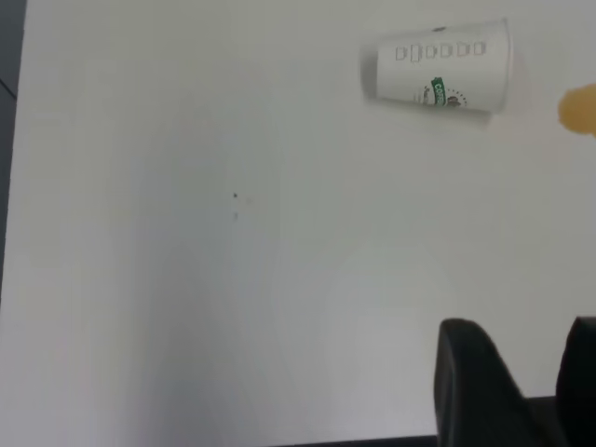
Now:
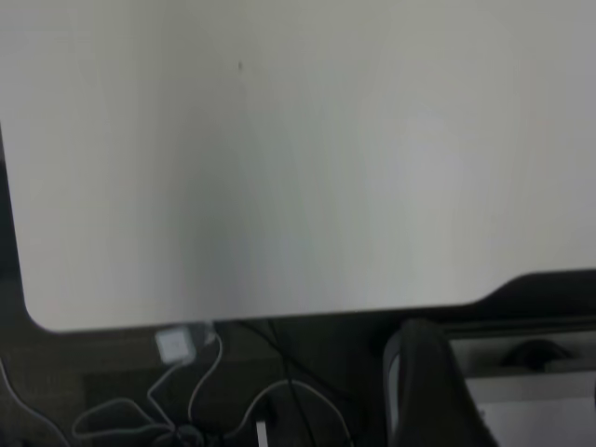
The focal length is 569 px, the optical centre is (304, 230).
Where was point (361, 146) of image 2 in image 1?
[344, 270]
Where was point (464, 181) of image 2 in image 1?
[440, 304]
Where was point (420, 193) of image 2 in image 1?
[400, 315]
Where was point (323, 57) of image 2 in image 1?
[310, 194]
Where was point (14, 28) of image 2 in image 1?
[37, 163]
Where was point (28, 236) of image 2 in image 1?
[9, 351]
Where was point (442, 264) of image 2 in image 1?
[426, 387]
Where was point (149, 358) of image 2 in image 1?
out of view
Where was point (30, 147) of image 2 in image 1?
[30, 265]
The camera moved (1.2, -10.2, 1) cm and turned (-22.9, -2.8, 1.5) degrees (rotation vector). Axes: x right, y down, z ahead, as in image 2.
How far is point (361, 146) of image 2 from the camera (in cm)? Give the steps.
Same point in image 1: (344, 270)
Lens distortion: small
Without the rotation = (344, 270) rotated by (22.9, 2.8, -1.5) degrees = (373, 33)
Parallax in y = 33 − 146 = -113 px
Pixels from centre = 33 − 230 = -197 px
Depth = (focal length × move down − pixels from centre × move ahead) / parallax = (569 × (-10.2) − (-197) × 1) / (-113) = (-5803.8 − (-197)) / (-113) = -5606.8 / (-113) = 49.6 cm
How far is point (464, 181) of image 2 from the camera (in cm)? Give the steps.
Same point in image 1: (440, 304)
Lens distortion: small
Without the rotation = (440, 304) rotated by (22.9, 2.8, -1.5) degrees = (474, 67)
Parallax in y = 67 − 181 = -114 px
Pixels from centre = 67 − 230 = -163 px
Depth = (focal length × move down − pixels from centre × move ahead) / parallax = (569 × (-10.2) − (-163) × 1) / (-114) = (-5803.8 − (-163)) / (-114) = -5640.8 / (-114) = 49.5 cm
